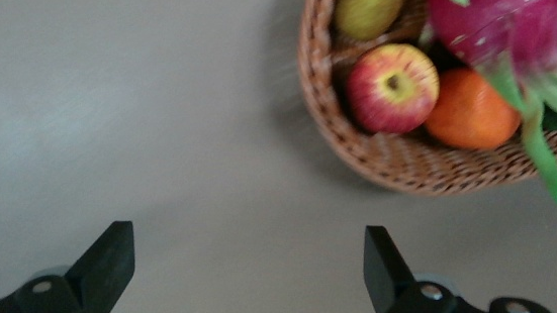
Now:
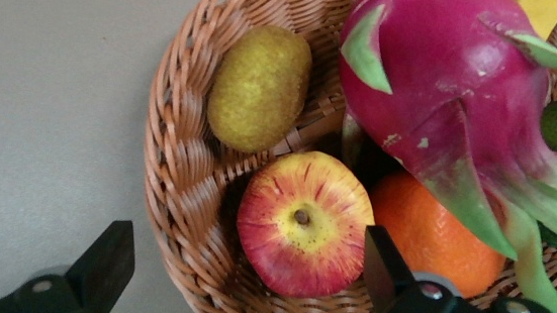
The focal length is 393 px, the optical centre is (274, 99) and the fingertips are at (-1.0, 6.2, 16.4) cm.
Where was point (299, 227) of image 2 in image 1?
[391, 87]
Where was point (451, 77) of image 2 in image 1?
[506, 0]
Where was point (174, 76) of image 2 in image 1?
out of view
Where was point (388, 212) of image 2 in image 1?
[447, 88]
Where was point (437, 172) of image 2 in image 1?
[486, 60]
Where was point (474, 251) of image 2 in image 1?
[499, 116]
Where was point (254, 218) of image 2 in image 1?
[362, 79]
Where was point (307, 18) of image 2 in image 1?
out of view
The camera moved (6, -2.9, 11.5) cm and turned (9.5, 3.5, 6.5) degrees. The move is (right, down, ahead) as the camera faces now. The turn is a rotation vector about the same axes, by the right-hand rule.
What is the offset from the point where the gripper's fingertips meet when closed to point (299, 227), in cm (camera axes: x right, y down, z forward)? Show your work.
In image 1: (391, 87)
Lens distortion: small
Without the rotation = (391, 87) rotated by (-9.5, -3.5, -6.5) degrees = (368, 140)
Parallax in y = 140 - 227 = -87 px
Pixels from centre = 140 - 99 = 41 px
Depth = (focal length · move down - pixels from centre · move ahead) / parallax = (393 · (-2.9) - 41 · 11.5) / (-87) = (-1139.7 - 471.5) / (-87) = -1611.2 / (-87) = 18.5 cm
Right of the camera = (x - centre x) · depth / focal length = (299 - 274) · 18.5 / 393 = 1.2 cm
Down from the camera = (y - centre y) · depth / focal length = (227 - 99) · 18.5 / 393 = 6.0 cm
Offset = (right, down, depth) - fingertips = (1.2, 6.0, 18.5) - (-1.0, 6.2, 16.4) = (2.2, -0.2, 2.1) cm
Would the fingertips close on that exact spot? no
